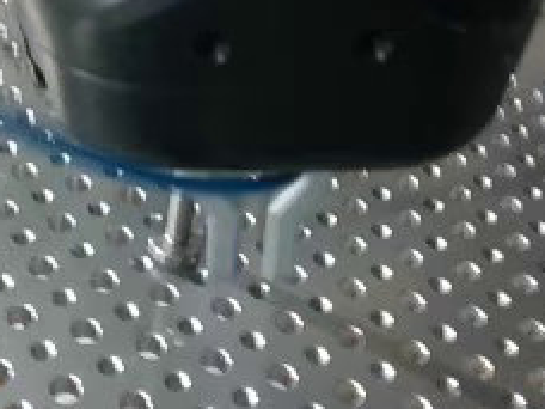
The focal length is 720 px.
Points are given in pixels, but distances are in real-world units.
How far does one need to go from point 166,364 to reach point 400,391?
7.0 cm

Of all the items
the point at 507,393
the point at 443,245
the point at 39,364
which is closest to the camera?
the point at 39,364

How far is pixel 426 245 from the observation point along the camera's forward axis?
0.872 feet

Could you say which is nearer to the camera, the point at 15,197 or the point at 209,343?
the point at 209,343

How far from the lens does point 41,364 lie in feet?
0.661

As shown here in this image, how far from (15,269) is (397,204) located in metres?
0.140

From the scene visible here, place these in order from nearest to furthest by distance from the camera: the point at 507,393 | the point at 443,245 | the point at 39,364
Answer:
the point at 39,364
the point at 507,393
the point at 443,245

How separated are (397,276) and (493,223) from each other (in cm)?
5.1

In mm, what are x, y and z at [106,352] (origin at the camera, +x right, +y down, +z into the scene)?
(-48, 43, 208)

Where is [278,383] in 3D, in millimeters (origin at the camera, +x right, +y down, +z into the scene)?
(2, 53, 215)

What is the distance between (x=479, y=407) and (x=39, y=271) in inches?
5.55

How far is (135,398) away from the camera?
0.662 ft

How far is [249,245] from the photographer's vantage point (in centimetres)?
24.8

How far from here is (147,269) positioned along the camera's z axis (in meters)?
0.236

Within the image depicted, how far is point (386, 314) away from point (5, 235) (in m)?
0.127

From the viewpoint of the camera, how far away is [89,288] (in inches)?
8.78

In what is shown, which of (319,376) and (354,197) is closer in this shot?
(319,376)

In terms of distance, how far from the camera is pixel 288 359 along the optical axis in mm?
220

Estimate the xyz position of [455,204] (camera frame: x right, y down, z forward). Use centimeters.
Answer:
(6.8, 0.0, 28.4)

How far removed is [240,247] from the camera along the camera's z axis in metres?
0.243

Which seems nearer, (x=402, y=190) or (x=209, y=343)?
(x=209, y=343)

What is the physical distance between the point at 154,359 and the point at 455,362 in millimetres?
93

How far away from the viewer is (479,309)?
0.818 feet
